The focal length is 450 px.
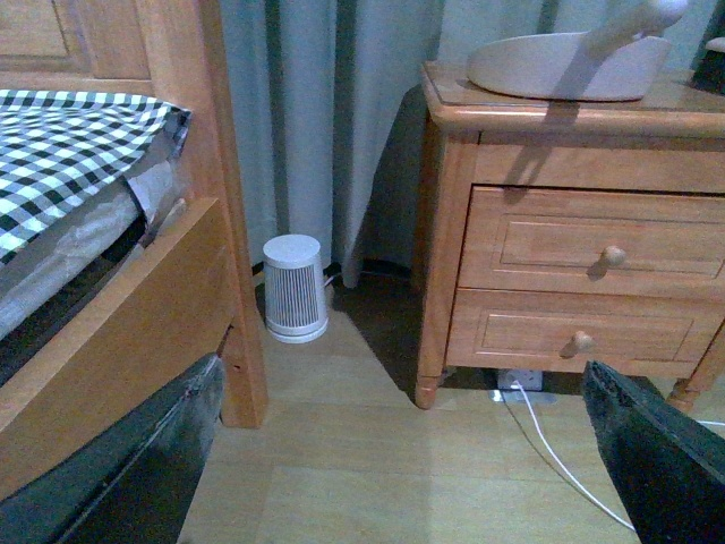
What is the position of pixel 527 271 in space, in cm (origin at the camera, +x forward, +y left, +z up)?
(58.0, -21.3, 0.9)

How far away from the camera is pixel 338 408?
763 mm

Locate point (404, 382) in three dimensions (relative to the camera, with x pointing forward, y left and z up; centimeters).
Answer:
(81.0, -7.7, -18.6)

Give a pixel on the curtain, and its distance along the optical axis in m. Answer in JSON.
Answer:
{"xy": [329, 125], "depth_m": 0.823}

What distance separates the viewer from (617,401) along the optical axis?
3.47 inches

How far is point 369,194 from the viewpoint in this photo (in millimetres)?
855

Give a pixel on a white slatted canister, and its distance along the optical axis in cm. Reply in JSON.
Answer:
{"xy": [296, 287], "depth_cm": 85.4}

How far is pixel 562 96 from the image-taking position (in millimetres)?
488

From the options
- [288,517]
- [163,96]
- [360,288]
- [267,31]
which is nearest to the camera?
[163,96]

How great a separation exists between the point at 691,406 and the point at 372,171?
644 millimetres

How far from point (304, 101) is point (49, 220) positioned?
0.583m

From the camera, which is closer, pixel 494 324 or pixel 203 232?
pixel 203 232

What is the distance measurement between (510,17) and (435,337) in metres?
0.525

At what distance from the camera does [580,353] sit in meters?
0.650

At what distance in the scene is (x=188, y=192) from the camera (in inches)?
19.45

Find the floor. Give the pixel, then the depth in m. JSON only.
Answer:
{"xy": [374, 453], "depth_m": 0.694}

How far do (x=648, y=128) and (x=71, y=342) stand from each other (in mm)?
553

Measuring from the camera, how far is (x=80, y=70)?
0.460 metres

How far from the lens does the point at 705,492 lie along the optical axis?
6.9 centimetres

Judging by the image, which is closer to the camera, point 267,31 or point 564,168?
point 564,168
